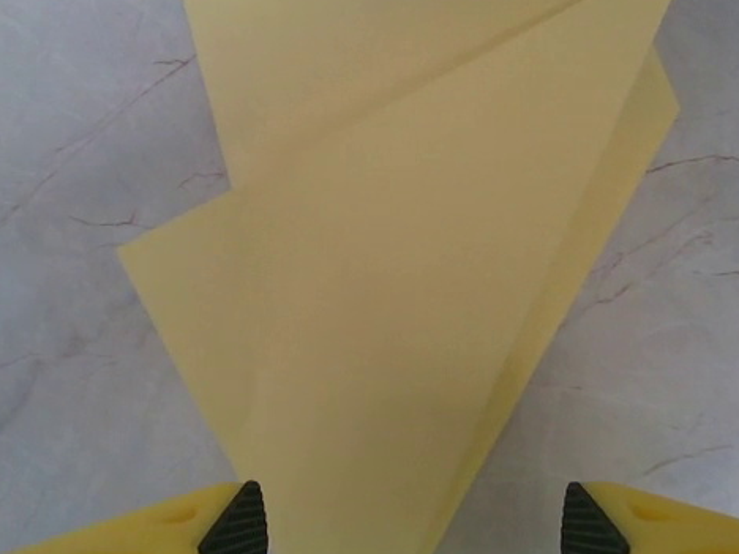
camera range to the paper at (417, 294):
132 mm
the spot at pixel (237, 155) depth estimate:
144 mm
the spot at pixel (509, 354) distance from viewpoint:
127 mm
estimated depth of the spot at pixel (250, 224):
142 mm
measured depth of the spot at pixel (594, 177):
127 mm
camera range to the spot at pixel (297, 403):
135 mm
